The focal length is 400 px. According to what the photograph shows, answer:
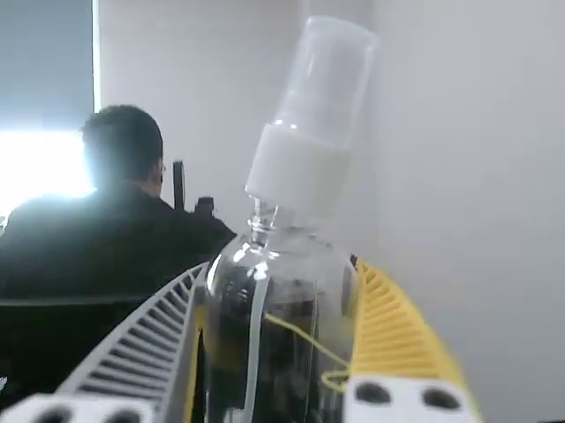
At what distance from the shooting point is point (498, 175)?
89.3cm

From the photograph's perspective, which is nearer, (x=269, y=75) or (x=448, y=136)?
(x=448, y=136)

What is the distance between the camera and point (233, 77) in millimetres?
1477

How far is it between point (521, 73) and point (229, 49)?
3.269 feet

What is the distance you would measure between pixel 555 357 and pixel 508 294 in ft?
0.50

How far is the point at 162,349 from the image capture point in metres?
0.09

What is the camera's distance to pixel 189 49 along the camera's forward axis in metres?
1.49

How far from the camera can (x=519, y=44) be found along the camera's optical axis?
840mm

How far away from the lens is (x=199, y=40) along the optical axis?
148.6cm

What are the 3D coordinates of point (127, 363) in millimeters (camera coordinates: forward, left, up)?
(85, 33, -32)

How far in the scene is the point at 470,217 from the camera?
973 mm

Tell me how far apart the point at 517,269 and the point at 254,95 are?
1.02 m

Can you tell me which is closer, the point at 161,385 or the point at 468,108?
the point at 161,385

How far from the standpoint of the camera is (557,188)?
0.76 meters

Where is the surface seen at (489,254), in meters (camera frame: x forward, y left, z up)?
(0.922, -0.476, -0.094)

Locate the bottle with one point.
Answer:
(269, 325)

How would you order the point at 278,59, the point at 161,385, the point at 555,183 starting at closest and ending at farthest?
the point at 161,385 < the point at 555,183 < the point at 278,59

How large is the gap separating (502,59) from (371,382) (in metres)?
1.00
